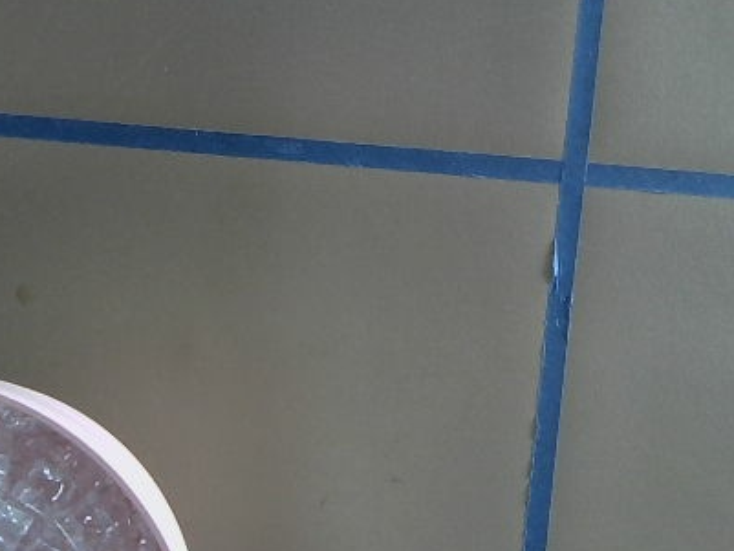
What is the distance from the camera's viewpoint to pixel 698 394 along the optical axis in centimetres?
37.2

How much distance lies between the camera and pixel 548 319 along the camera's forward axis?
369 millimetres

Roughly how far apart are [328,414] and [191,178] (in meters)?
0.119

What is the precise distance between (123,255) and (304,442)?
0.372 feet

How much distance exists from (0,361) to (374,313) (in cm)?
16.5

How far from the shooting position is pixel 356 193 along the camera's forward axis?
0.364 meters

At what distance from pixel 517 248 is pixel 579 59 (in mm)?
84

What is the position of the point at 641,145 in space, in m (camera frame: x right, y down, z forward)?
(0.116, -0.055, 0.365)

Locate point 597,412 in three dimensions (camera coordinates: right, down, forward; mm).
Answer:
(99, 59, 371)

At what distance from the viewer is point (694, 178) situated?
36.6 cm

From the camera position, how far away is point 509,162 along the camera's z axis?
364 millimetres

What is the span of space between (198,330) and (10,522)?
0.348 feet

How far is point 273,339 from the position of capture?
1.205 ft

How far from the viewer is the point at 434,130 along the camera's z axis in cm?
36.3

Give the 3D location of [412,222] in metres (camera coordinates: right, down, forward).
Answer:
(0.020, -0.023, 0.365)

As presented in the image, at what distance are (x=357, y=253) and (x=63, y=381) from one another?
0.141 meters

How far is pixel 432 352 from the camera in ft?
1.210

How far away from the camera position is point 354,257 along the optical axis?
0.366 metres
